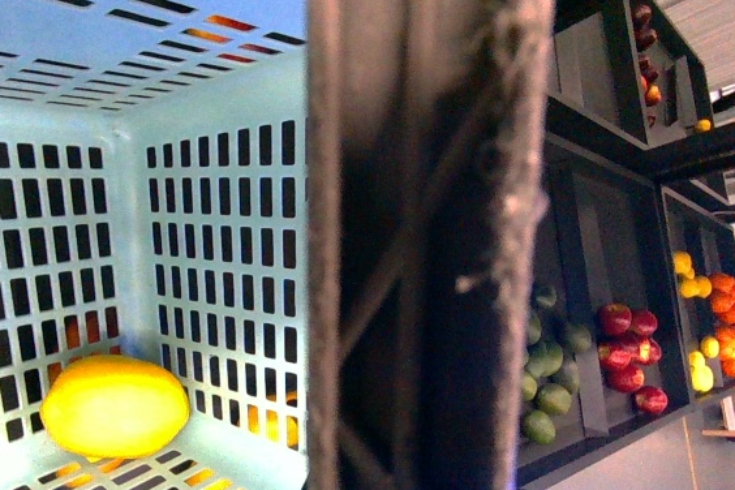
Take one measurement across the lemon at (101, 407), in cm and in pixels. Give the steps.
Actual span ≈ 8.0 cm
Edges: (41, 407), (189, 407)
Apparent span = 189 − 41 = 148 px
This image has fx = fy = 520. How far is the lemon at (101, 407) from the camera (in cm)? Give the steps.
Distance = focal length × actual span / apparent span = 520 × 8.0 / 148 = 28.1 cm
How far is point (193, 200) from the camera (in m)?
0.288
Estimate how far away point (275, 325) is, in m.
0.275
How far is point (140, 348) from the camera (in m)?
0.337
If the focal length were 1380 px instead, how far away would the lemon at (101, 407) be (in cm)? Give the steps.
Distance = focal length × actual span / apparent span = 1380 × 8.0 / 148 = 74.6 cm
